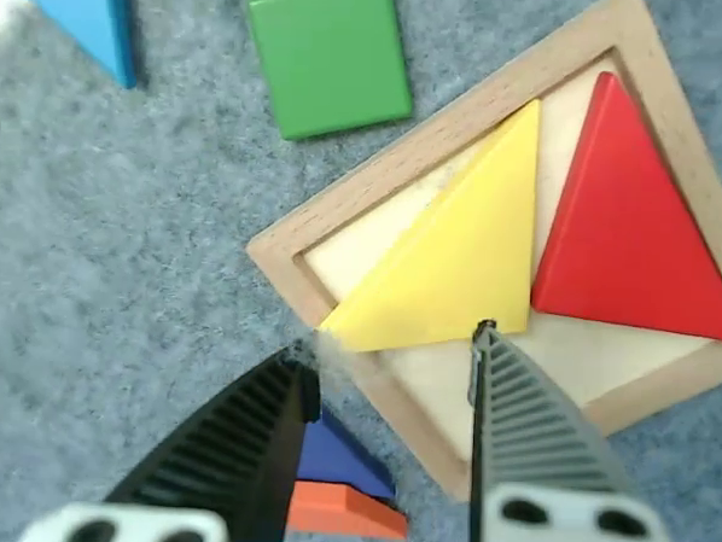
[INFO] depth reading for the spot at pixel (539, 231): 15.6 cm
[INFO] Distance (the green square located at (326, 56), the red triangle located at (622, 220)): 9.0 cm
[INFO] point-to-point distance the yellow triangle located at (460, 256)–the tray located at (448, 126): 3.6 cm
[INFO] the yellow triangle located at (460, 256) distance from viewpoint: 15.2 cm
